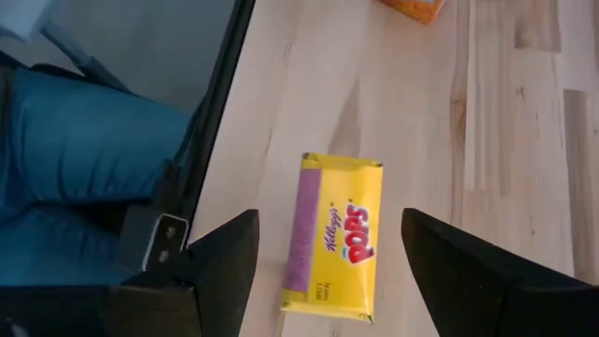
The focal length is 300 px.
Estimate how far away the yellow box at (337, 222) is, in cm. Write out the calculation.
Physical size ≈ 7.0 cm
Edges: (326, 314), (345, 157)
Size in pixels = √((345 − 326)² + (314 − 157)²) = 158 px
Depth = focal length × physical size ÷ size in pixels = 300 × 7.0 ÷ 158 = 13.3 cm
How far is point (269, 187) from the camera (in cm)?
27.3
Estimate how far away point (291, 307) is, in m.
0.130
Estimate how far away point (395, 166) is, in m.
0.273
